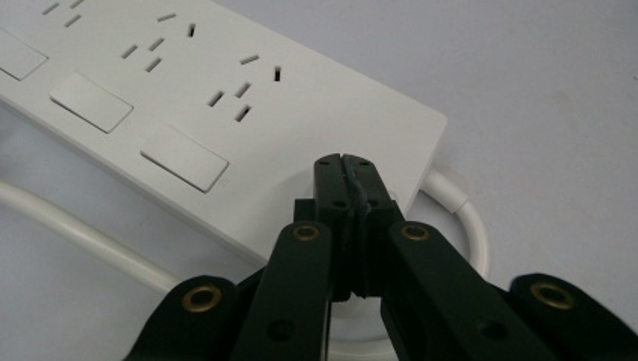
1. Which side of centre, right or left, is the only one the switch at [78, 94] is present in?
left
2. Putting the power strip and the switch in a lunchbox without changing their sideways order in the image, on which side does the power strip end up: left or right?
right
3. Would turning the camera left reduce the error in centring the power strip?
yes
